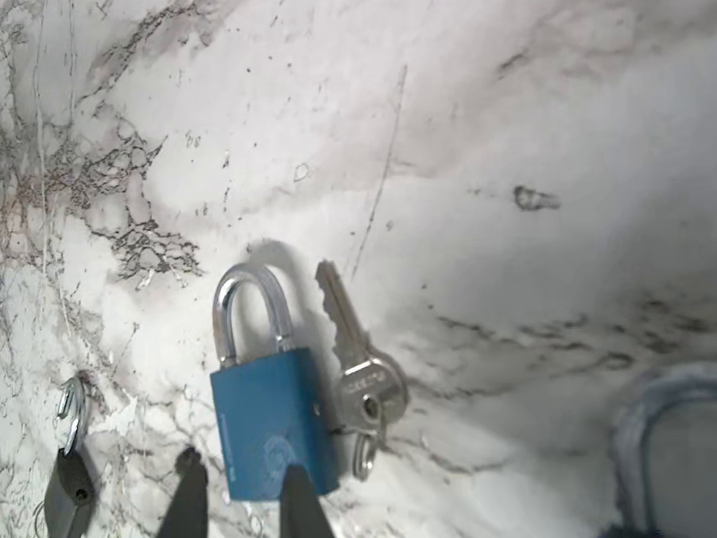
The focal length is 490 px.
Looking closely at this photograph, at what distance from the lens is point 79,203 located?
231 mm

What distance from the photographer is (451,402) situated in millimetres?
123

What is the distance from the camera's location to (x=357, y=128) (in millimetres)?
135

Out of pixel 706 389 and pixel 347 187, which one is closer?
pixel 706 389

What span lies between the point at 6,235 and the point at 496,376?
1.065 ft

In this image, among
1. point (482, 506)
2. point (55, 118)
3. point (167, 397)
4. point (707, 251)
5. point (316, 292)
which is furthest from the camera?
point (55, 118)

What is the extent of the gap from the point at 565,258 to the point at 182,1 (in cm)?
16.6

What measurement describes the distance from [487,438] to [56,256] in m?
0.235

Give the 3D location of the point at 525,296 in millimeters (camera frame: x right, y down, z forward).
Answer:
(33, 5, 113)

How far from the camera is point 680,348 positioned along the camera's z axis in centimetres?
10.0

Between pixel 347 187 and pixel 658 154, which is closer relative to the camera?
pixel 658 154

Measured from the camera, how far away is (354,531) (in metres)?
0.137

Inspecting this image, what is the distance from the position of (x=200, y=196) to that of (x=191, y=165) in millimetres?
14

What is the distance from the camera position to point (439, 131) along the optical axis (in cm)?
12.3

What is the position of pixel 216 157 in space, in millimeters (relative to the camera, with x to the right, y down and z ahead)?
(-52, -38, 169)

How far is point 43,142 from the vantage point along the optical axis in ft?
0.854

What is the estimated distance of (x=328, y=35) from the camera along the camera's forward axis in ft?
0.461

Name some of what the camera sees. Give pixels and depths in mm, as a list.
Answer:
- key (360, 369): 133 mm
